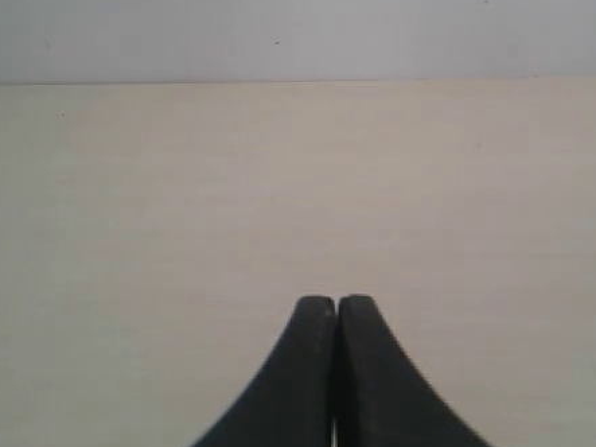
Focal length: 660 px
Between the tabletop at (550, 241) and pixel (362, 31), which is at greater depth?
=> pixel (362, 31)
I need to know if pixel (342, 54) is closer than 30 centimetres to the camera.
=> no
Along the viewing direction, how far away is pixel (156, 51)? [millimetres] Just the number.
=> 691
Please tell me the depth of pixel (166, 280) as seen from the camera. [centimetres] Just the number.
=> 44.4
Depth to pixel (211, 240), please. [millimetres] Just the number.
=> 475
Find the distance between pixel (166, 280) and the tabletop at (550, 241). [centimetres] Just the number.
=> 25.8
